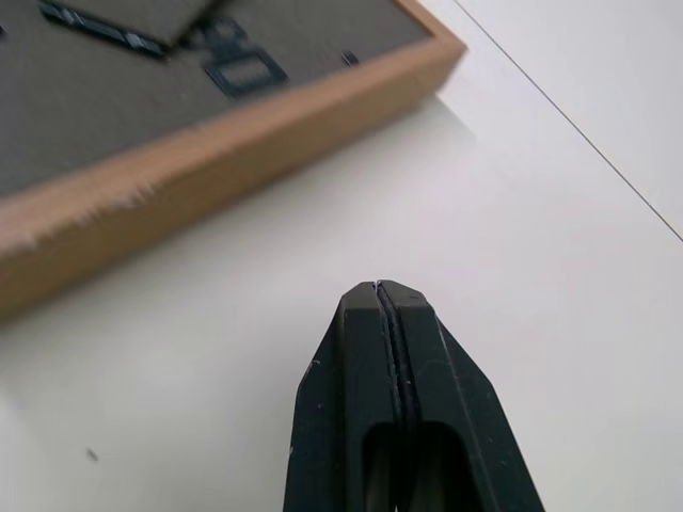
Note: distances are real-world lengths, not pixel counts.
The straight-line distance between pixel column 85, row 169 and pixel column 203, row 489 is seven centimetres.
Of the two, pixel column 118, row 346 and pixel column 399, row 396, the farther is pixel column 118, row 346.
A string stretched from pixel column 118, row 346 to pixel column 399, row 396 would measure seven centimetres.
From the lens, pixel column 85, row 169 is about nine centimetres away.
